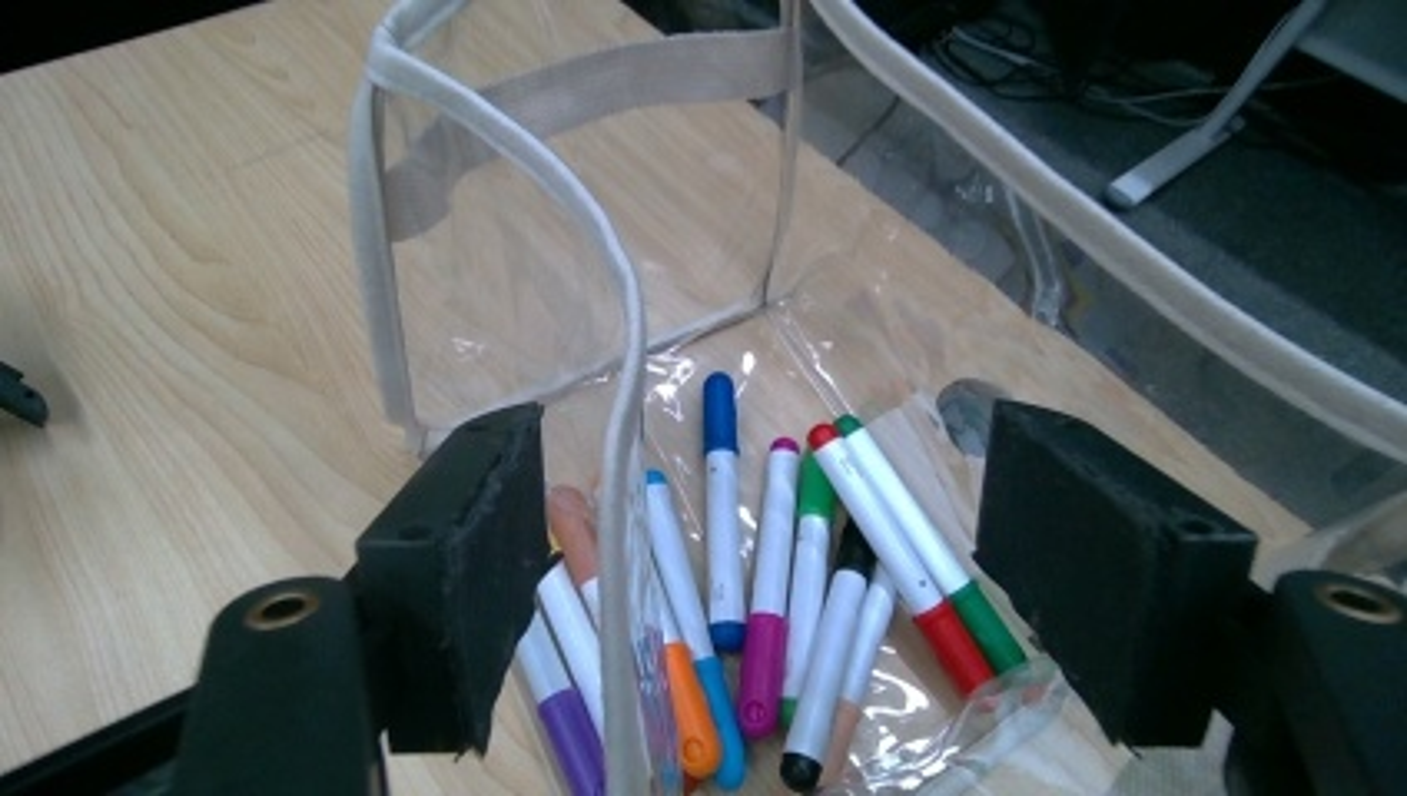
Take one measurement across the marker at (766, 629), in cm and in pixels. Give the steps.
True span ~ 13.4 cm
Edge pixels: (755, 738), (788, 438)
Span in pixels = sqrt((788 - 755)**2 + (738 - 438)**2) = 302 px
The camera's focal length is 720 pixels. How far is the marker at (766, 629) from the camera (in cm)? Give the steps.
Depth = focal length * true span / span in pixels = 720 * 13.4 / 302 = 31.9 cm
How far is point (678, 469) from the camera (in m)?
0.347
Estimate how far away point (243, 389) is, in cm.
34.7
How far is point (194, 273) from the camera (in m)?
0.380
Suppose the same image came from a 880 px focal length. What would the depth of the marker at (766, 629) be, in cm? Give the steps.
Depth = focal length * true span / span in pixels = 880 * 13.4 / 302 = 39.0 cm
